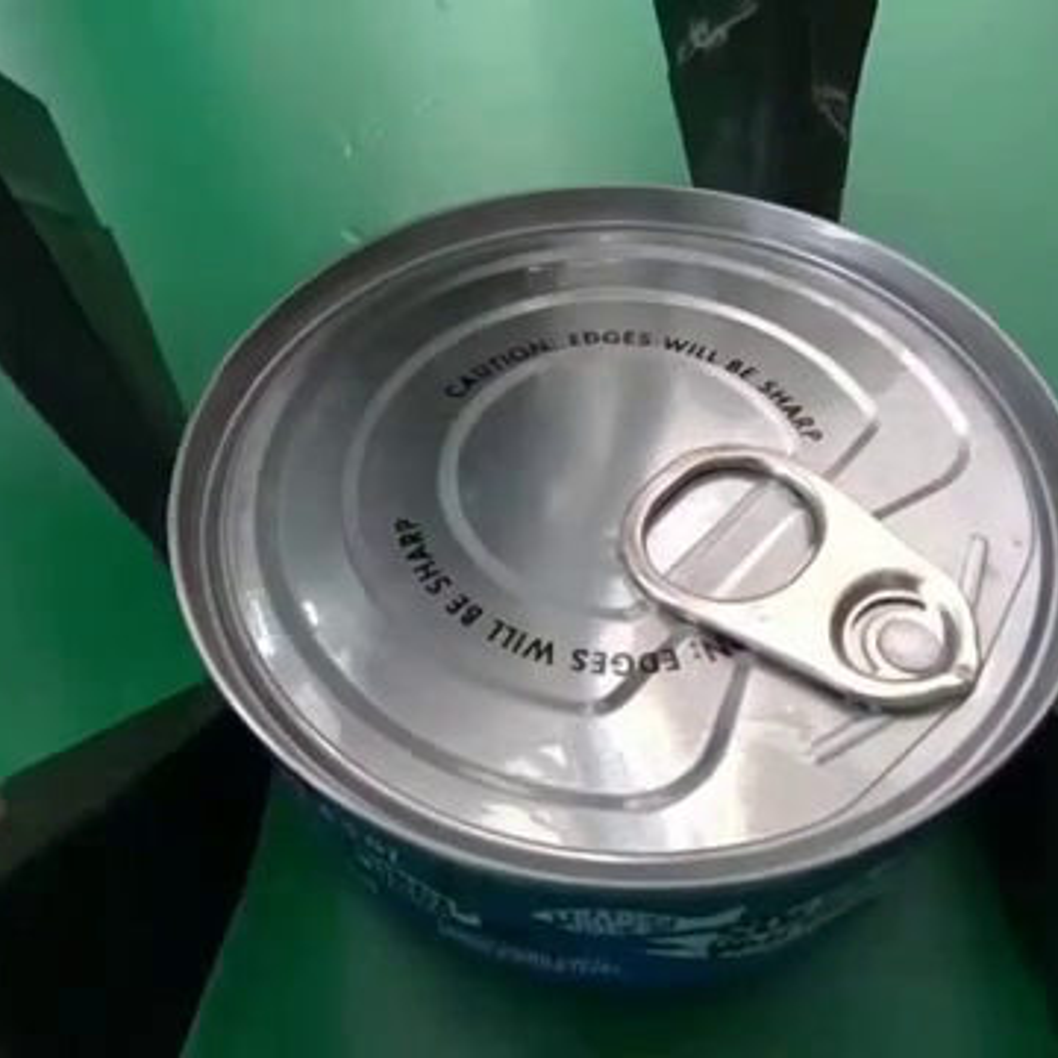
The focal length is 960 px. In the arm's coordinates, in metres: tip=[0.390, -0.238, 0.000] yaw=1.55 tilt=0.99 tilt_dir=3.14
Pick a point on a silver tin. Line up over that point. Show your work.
Silver tin: at (565, 759)
Spot straight below the gripper: (625, 704)
Error right in the image ≈ -0.007 m
Error up in the image ≈ -0.021 m
Image right, in the arm's axes = (cos(yaw), sin(yaw)) = (cos(1.55), sin(1.55)) = (0.021, 1.000)
Image up, in the arm's axes = (-sin(yaw), cos(yaw)) = (-1.000, 0.021)
Move = error right * image right + error up * image up = -0.007 * (0.021, 1.000) + (-0.021) * (-1.000, 0.021) = (0.021, -0.007) m
Goal = tip + move = (0.390, -0.238) + (0.021, -0.007) = (0.411, -0.245) m
Distance to move = sqrt(0.021^2 + (-0.007)^2) = 0.022 m
Lined up to begin with (within 0.02 m)? 0.022 >= 0.02, so no
